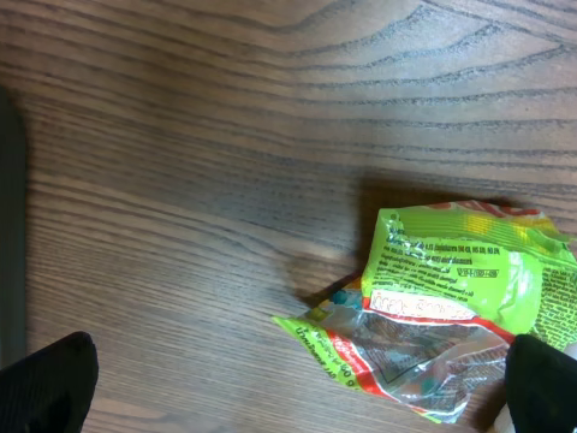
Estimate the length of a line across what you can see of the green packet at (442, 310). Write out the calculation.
Real size ≈ 12.5 cm
Opposite edges: (363, 390), (540, 213)
Size in the image = √((540 - 363)² + (390 - 213)²) = 250 px
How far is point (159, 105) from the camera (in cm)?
19.4
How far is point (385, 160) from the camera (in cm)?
19.6
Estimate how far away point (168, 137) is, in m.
0.200
